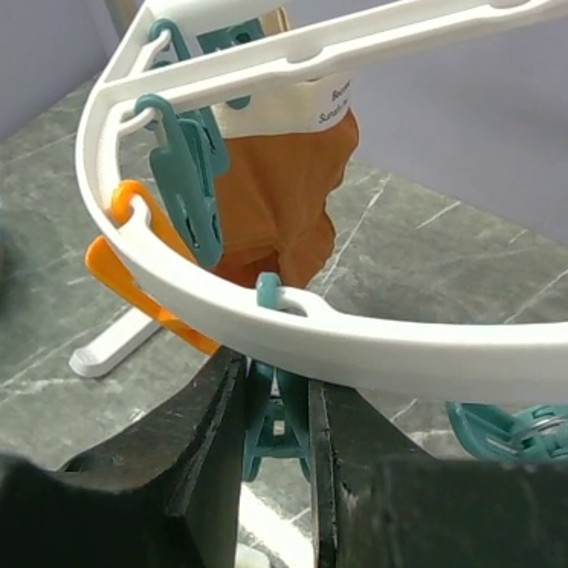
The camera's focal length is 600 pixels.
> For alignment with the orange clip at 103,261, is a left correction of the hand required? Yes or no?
yes
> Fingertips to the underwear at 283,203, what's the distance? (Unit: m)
0.130 metres
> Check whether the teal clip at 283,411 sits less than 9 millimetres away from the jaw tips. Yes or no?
no
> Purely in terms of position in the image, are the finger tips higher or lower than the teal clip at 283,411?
higher
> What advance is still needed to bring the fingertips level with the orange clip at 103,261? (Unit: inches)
1.1 inches
